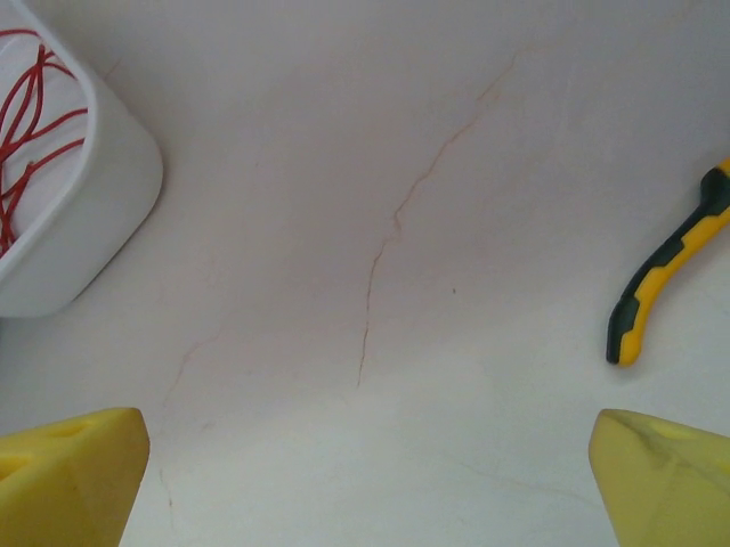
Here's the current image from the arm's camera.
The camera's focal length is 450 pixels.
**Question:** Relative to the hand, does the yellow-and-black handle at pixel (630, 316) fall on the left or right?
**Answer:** Right, as far as I can tell.

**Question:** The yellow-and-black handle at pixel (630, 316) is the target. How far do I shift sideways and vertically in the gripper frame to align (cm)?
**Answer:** It's 10.3 centimeters right and 2.1 centimeters down.

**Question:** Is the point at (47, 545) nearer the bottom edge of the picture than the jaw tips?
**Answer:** Yes.

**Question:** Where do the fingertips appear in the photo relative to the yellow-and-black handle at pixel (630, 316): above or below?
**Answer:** In the photo, the fingertips are below the yellow-and-black handle at pixel (630, 316).

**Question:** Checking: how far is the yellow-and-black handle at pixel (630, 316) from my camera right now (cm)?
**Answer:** 17.5 centimeters.

